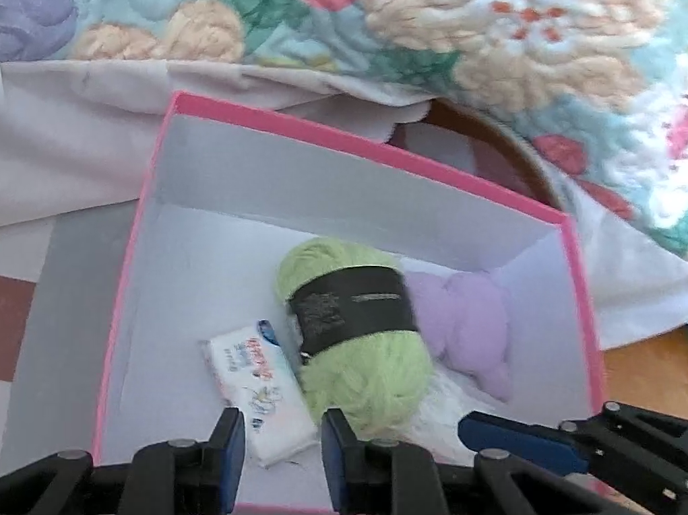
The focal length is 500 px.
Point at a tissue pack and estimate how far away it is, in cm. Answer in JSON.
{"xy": [259, 392], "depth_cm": 29.2}
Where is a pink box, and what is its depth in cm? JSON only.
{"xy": [581, 320], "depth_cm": 29.3}
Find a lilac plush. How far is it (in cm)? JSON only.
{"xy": [474, 326], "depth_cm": 34.2}
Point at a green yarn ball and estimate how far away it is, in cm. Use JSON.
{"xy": [361, 345], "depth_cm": 26.9}
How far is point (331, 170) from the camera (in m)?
0.301
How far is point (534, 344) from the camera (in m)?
0.334
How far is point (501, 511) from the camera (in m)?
0.073
